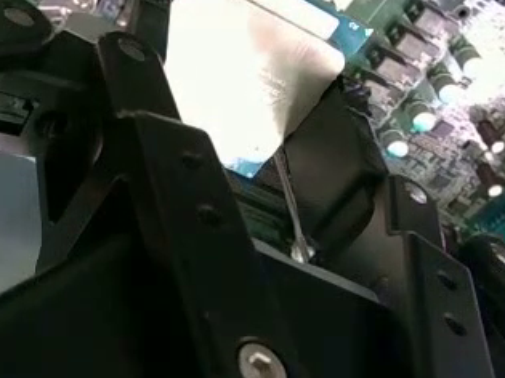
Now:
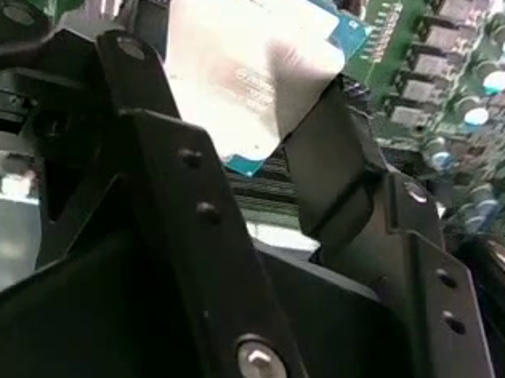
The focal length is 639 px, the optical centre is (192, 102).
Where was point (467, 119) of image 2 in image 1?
[389, 149]
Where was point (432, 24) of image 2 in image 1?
[385, 56]
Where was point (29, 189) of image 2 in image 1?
out of view
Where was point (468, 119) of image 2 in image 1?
[390, 149]
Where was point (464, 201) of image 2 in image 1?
hidden
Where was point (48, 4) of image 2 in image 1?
out of view
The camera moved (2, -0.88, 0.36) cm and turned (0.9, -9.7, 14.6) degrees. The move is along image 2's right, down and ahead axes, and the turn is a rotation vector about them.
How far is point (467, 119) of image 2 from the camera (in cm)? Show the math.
In image 1: (389, 149)
Lens distortion: small
With the camera's turn undone = (389, 149) rotated by (-0.9, 9.7, -14.6) degrees = (522, 93)
Parallax in x = 522 - 467 = 55 px
Pixels from centre = 522 - 192 = 330 px
Depth = (focal length * move right - pixels from centre * move ahead) / parallax = (639 * 2 - 330 * 0.36) / 55 = (1278 - 118.8) / 55 = 1159.2 / 55 = 21.1 cm
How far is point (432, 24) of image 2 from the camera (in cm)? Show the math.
In image 1: (385, 56)
Lens distortion: small
With the camera's turn undone = (385, 56) rotated by (-0.9, 9.7, -14.6) degrees = (491, -1)
Parallax in x = 491 - 432 = 59 px
Pixels from centre = 491 - 192 = 299 px
Depth = (focal length * move right - pixels from centre * move ahead) / parallax = (639 * 2 - 299 * 0.36) / 59 = (1278 - 107.64) / 59 = 1170.36 / 59 = 19.8 cm
